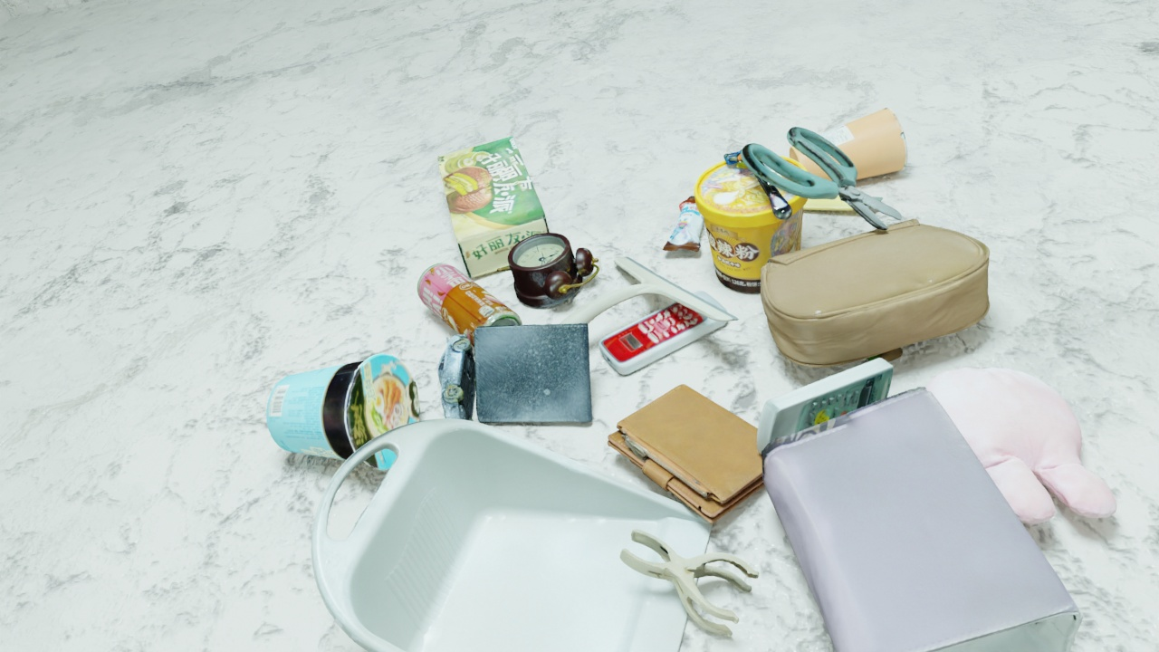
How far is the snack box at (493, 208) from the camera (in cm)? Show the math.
Edges: (468, 148), (506, 269)
Actual size ≈ 16.9 cm
Size in the image = √((506 − 468)² + (269 − 148)²) = 127 px
Focal length ≈ 830 px
Distance from the camera = focal length × actual size ÷ size in the image = 830 × 16.9 ÷ 127 = 110.4 cm
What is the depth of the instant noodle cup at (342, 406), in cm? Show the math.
Edges: (267, 427), (417, 392)
Actual size ≈ 15.2 cm
Size in the image = √((417 − 267)² + (427 − 392)²) = 154 px
Distance from the camera = focal length × actual size ÷ size in the image = 830 × 15.2 ÷ 154 = 81.9 cm
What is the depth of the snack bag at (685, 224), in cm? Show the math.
Edges: (692, 196), (673, 250)
Actual size ≈ 7.0 cm
Size in the image = √((692 − 673)² + (250 − 196)²) = 57 px
Distance from the camera = focal length × actual size ÷ size in the image = 830 × 7.0 ÷ 57 = 101.9 cm
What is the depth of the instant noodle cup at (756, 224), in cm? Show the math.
Edges: (739, 152), (740, 292)
Actual size ≈ 15.1 cm
Size in the image = √((740 − 739)² + (292 − 152)²) = 140 px
Distance from the camera = focal length × actual size ÷ size in the image = 830 × 15.1 ÷ 140 = 89.5 cm
